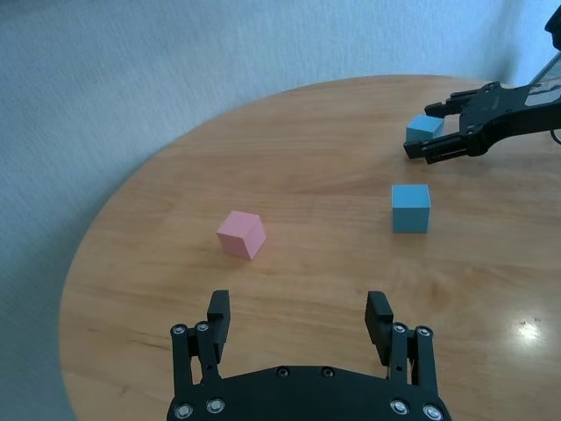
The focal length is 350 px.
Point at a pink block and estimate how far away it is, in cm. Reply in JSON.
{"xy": [240, 234], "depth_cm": 30.2}
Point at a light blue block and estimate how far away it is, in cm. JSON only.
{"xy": [425, 127], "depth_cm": 36.7}
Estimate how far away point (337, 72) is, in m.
0.752
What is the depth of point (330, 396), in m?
0.101
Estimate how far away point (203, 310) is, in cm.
28.8
